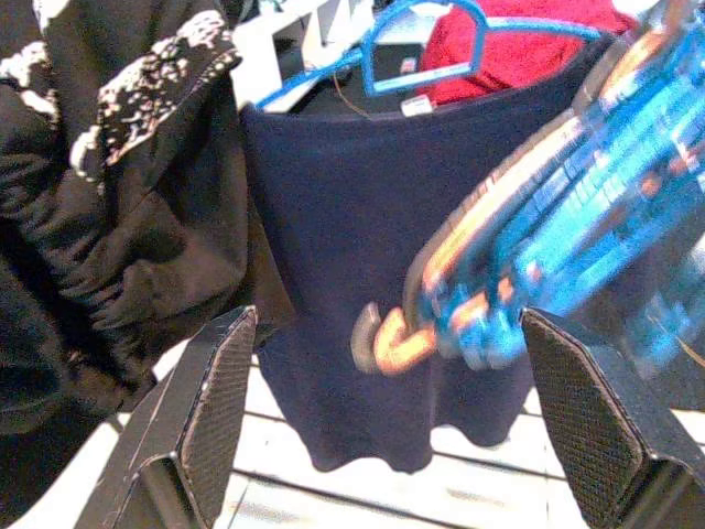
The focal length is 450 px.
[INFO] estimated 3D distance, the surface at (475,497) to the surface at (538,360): 0.746 m
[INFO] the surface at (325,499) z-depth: 0.752 m
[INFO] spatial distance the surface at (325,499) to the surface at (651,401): 0.787 m
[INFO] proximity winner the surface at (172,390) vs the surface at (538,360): the surface at (172,390)
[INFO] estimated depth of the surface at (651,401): 0.075 m
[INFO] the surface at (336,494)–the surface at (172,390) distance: 0.781 m
